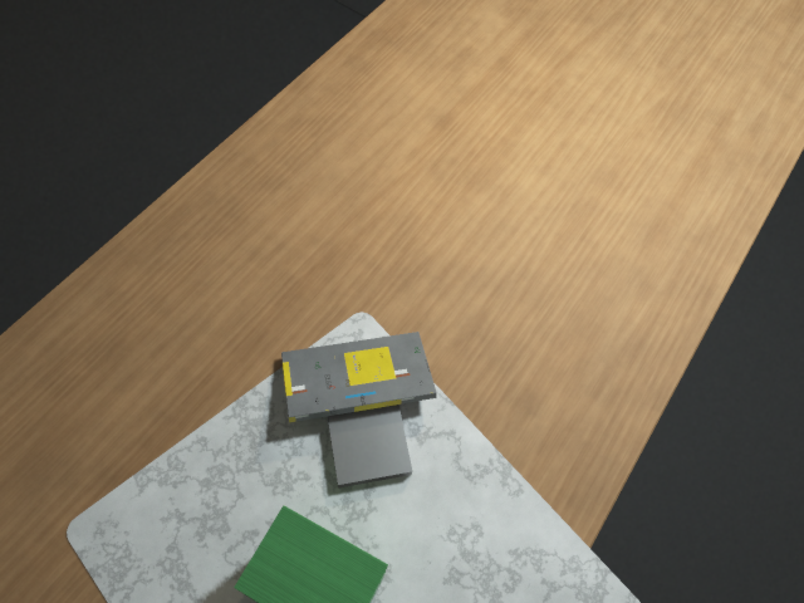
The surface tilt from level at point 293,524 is 0°.
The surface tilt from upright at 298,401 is 76°.
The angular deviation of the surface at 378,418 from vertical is 90°.
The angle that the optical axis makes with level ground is 61°.
